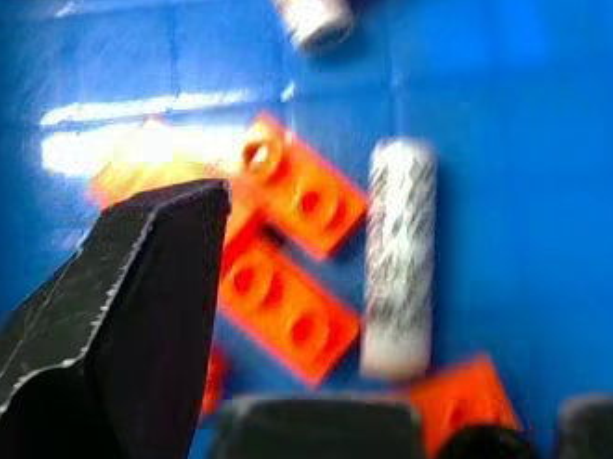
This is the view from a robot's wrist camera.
need width of the battery at (x=400, y=229)

around 1.4 centimetres

what is distance of the battery at (x=400, y=229) to the camera

around 15.3 centimetres

